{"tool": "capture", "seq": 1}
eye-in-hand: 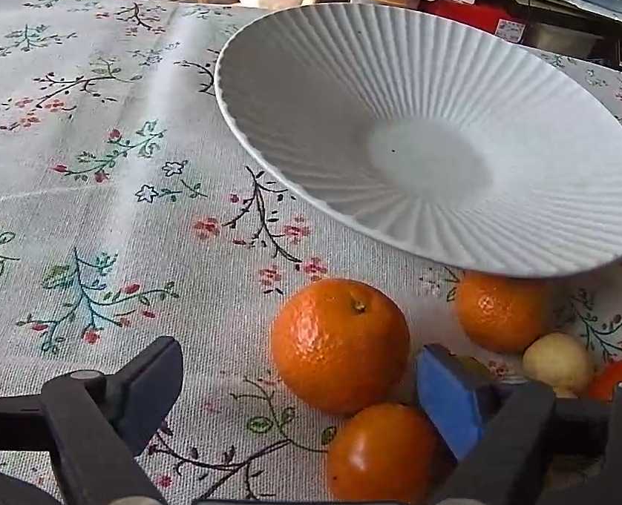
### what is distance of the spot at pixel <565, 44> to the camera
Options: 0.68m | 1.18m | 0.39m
1.18m

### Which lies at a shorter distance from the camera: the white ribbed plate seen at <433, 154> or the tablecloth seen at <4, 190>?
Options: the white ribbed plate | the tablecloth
the tablecloth

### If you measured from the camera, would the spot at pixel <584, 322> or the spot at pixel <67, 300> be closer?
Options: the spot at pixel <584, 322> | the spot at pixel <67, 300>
the spot at pixel <67, 300>

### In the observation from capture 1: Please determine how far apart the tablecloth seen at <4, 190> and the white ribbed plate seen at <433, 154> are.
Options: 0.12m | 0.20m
0.20m

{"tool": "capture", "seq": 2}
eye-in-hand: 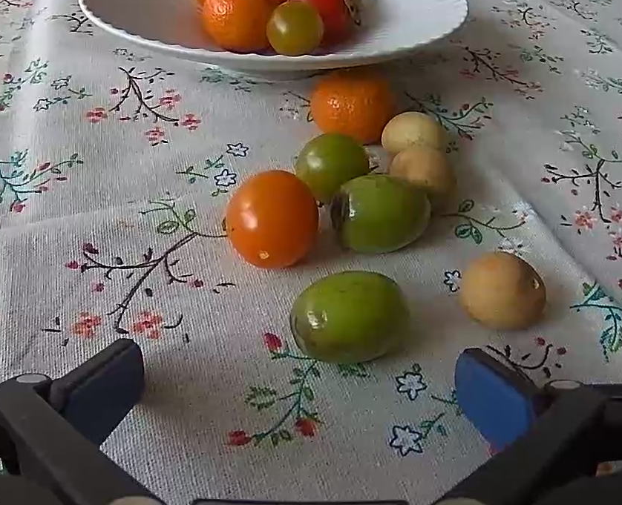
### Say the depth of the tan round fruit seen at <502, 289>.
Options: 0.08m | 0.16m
0.16m

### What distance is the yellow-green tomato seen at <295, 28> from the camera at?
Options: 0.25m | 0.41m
0.25m

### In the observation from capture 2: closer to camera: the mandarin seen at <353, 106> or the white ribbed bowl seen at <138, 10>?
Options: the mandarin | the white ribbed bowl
the mandarin

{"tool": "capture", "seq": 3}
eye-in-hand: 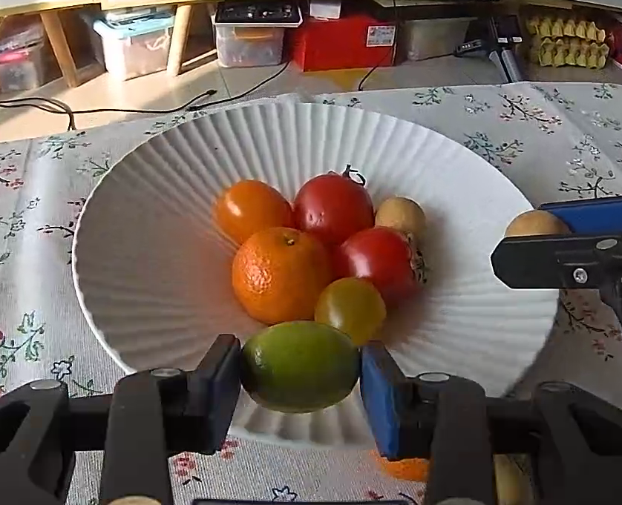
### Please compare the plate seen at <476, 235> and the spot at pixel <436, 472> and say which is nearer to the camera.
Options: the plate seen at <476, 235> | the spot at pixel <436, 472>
the spot at pixel <436, 472>

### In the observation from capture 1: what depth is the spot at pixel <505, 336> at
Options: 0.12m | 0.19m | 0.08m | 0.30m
0.19m

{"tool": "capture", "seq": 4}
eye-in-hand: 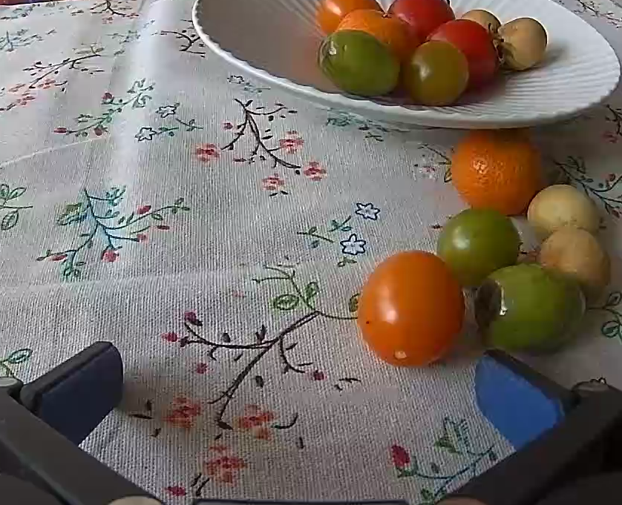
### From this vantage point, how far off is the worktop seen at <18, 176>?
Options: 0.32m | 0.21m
0.21m

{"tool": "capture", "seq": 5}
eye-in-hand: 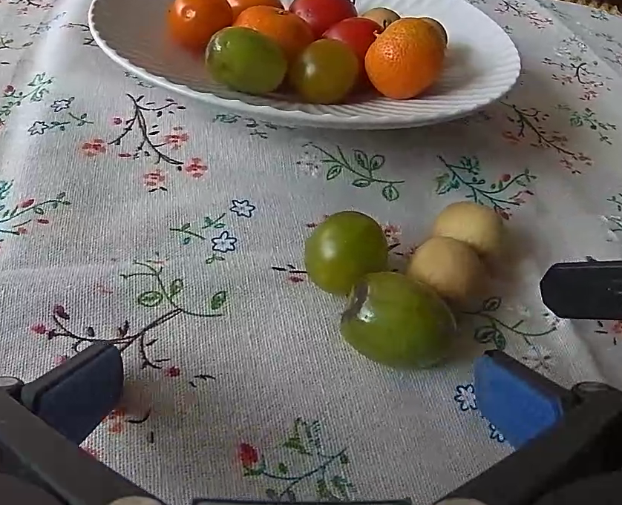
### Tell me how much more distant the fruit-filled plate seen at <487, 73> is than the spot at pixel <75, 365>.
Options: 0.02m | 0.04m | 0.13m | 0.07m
0.13m

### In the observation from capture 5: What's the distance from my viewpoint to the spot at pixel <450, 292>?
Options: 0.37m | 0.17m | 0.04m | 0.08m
0.17m

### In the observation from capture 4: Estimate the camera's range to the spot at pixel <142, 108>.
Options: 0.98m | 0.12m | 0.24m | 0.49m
0.24m

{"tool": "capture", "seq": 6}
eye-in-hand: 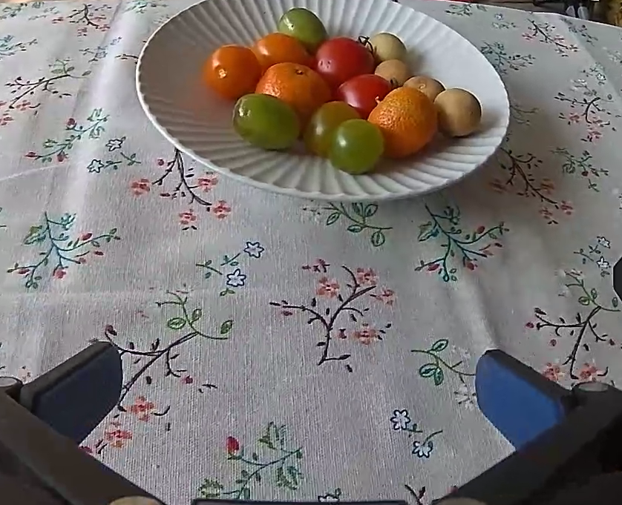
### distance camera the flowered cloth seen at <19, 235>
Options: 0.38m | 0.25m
0.25m

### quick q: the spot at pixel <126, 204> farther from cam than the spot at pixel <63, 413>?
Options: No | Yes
Yes

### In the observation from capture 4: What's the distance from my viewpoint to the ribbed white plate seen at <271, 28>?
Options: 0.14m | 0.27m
0.27m

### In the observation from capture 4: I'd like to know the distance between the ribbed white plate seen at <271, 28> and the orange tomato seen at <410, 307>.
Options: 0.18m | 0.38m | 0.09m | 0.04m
0.18m

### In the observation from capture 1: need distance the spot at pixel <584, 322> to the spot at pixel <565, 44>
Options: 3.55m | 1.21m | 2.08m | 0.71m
1.21m

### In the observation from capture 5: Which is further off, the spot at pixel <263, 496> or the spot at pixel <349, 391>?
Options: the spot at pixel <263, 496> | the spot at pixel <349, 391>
the spot at pixel <349, 391>

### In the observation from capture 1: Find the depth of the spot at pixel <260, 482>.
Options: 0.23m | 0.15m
0.15m

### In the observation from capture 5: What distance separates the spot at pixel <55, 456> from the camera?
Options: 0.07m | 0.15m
0.07m

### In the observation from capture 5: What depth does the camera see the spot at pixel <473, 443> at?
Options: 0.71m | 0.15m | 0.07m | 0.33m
0.15m

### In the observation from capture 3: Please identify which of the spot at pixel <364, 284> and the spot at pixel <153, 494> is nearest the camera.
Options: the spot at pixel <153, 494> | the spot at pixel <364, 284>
the spot at pixel <153, 494>

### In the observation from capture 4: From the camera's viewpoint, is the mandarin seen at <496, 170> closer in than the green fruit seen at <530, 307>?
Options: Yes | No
No

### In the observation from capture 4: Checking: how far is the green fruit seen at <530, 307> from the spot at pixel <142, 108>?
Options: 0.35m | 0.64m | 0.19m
0.19m

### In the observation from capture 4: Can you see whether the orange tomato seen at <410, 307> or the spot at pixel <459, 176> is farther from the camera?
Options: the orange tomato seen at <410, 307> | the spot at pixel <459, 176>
the spot at pixel <459, 176>

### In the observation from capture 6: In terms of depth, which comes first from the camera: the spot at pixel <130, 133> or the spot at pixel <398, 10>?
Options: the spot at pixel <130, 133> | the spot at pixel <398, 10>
the spot at pixel <130, 133>

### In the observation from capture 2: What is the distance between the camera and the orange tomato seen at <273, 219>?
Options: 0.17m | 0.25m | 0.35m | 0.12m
0.17m

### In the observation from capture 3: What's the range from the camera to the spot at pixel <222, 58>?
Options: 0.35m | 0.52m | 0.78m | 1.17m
1.17m

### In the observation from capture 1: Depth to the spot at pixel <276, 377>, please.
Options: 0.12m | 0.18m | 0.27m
0.18m

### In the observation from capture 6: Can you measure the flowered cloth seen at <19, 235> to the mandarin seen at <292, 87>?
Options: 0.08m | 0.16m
0.16m

